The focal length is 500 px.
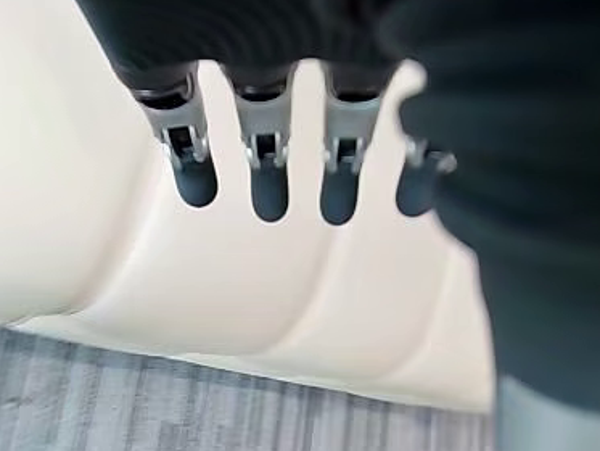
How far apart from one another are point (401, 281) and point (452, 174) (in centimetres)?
50.0

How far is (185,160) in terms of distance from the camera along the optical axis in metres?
0.162

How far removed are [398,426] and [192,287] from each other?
876mm

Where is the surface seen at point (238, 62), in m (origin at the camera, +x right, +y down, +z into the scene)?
(-0.010, -0.026, 0.088)

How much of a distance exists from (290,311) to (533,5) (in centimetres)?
44.3

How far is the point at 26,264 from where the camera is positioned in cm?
35.0

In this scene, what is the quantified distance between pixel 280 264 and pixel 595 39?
418 millimetres

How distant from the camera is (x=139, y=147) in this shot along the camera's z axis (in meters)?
0.375

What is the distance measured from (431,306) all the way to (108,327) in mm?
357

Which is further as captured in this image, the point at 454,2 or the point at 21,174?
the point at 21,174

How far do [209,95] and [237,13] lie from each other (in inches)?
13.77

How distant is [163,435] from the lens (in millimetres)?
757

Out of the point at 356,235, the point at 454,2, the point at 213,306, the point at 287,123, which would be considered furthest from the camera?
the point at 356,235

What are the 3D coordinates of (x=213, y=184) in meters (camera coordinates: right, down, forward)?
(-0.030, -0.014, 0.186)

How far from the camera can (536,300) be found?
0.057 m

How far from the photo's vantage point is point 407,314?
1.855 feet

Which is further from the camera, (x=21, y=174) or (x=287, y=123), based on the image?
(x=21, y=174)

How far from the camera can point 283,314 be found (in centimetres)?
47.3

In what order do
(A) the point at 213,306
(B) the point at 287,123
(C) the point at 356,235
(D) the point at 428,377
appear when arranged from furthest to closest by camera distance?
(D) the point at 428,377
(C) the point at 356,235
(A) the point at 213,306
(B) the point at 287,123

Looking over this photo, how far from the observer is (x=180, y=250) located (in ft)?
1.305

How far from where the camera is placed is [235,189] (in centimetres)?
42.4

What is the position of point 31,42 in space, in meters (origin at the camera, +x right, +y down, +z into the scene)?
(-0.160, -0.107, 0.338)

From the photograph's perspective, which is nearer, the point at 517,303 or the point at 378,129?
the point at 517,303
